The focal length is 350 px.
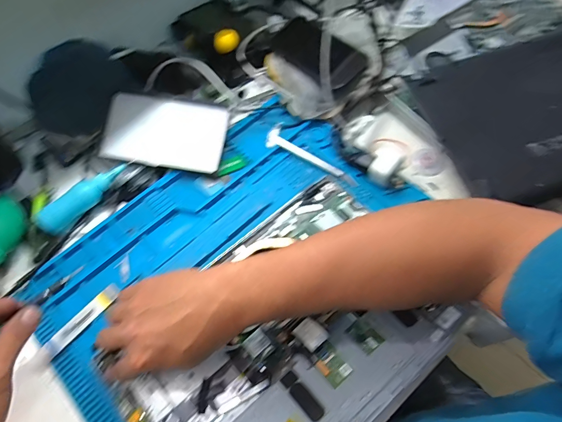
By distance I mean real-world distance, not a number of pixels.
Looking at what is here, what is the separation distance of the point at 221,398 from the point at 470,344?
36.7 cm

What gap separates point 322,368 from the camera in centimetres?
36.4

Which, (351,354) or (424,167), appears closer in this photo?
(351,354)

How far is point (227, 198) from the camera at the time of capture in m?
0.474

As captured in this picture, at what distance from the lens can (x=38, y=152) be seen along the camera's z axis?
513 mm

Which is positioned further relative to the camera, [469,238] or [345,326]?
[345,326]

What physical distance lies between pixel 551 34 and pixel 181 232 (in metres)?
0.651

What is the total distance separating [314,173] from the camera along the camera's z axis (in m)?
0.491

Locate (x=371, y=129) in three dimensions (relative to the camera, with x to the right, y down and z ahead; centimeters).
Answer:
(13.3, -11.8, 54.1)

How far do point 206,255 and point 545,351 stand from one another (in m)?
0.332

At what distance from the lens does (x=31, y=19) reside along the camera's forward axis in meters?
0.633

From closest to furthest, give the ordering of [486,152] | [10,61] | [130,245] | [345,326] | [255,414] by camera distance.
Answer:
[255,414], [345,326], [130,245], [486,152], [10,61]

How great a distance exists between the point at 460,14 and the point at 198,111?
46.5 centimetres

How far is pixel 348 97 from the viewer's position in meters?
0.533

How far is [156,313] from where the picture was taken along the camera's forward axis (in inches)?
11.43

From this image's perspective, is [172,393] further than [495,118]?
No

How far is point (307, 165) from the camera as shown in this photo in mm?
505

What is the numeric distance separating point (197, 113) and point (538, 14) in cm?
57.4

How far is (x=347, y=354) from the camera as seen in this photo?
14.61 inches

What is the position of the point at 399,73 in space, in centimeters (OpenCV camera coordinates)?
(18.2, -21.0, 57.5)

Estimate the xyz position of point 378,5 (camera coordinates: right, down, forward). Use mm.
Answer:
(161, -342, 630)

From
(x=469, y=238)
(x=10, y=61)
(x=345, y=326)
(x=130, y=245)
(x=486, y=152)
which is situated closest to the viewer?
(x=469, y=238)

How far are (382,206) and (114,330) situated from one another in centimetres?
34.7
